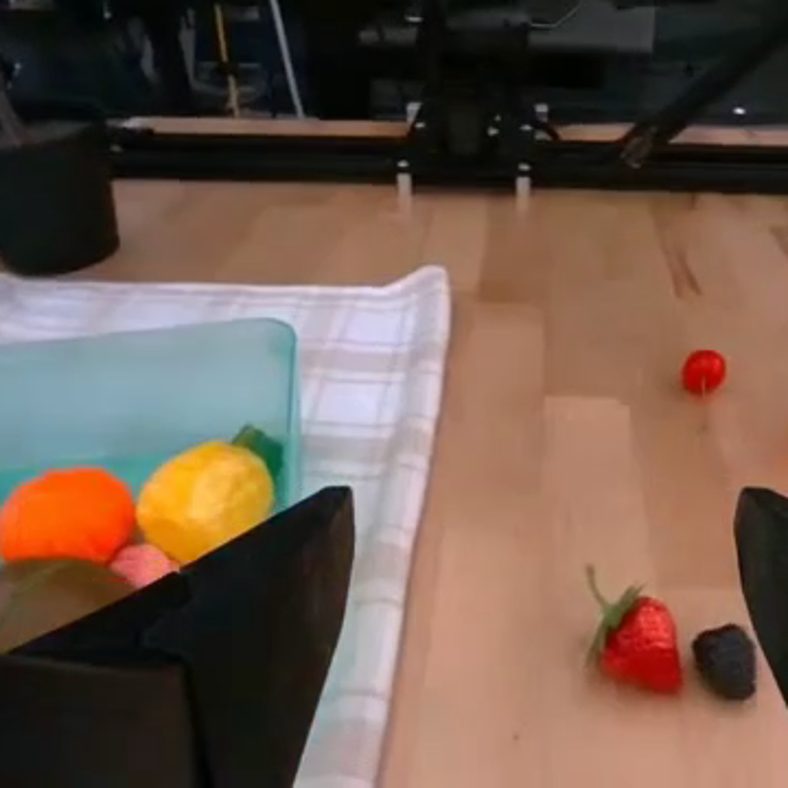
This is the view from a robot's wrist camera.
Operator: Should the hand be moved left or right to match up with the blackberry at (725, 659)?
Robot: right
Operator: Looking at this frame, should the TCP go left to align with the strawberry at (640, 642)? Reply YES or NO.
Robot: NO
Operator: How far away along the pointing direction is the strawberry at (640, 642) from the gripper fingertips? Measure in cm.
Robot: around 11.7 centimetres
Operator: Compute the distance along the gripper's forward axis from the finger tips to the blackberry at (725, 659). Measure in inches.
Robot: around 4.7 inches
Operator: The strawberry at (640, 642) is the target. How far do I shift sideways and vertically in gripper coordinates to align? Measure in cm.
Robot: right by 4.7 centimetres, then down by 11.6 centimetres
